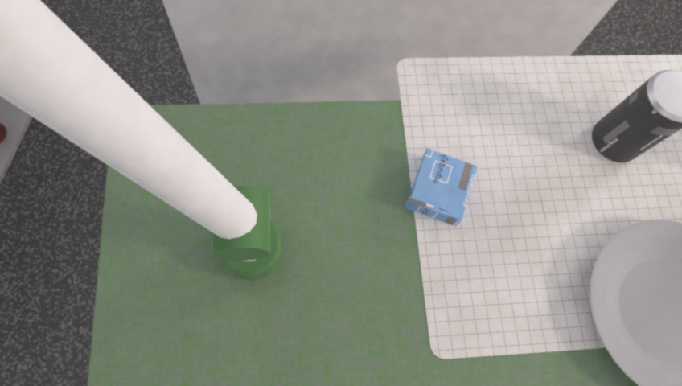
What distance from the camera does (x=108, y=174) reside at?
0.602 m

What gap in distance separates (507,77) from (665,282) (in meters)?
0.322

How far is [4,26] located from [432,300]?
492mm

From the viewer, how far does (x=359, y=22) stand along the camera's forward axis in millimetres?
1052

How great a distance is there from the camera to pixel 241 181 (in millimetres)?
612

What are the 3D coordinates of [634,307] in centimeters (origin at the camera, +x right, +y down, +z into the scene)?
(34.3, 13.4, 59.2)

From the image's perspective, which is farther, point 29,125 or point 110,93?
point 29,125

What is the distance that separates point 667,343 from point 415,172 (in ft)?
1.147

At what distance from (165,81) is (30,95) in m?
1.509

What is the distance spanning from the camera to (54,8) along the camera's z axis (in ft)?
5.523

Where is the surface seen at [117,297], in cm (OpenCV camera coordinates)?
(-24.5, 11.5, 55.6)

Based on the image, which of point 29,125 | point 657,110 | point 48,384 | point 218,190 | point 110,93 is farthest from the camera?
point 29,125

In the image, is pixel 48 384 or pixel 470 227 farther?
pixel 48 384

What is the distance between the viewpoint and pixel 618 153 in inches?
24.98

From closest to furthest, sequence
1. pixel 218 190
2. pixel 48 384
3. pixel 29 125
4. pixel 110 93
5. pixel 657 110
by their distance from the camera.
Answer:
pixel 110 93
pixel 218 190
pixel 657 110
pixel 48 384
pixel 29 125

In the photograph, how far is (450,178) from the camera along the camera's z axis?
1.986 ft

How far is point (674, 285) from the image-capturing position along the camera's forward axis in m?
0.605

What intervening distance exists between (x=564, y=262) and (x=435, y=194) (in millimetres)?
179

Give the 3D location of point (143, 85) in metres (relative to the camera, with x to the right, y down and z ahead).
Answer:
(-0.630, -0.343, 1.613)

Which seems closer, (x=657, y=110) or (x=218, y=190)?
(x=218, y=190)

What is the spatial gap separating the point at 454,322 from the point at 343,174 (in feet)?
0.717

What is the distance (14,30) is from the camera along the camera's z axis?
189mm

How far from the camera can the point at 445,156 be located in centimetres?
61.4
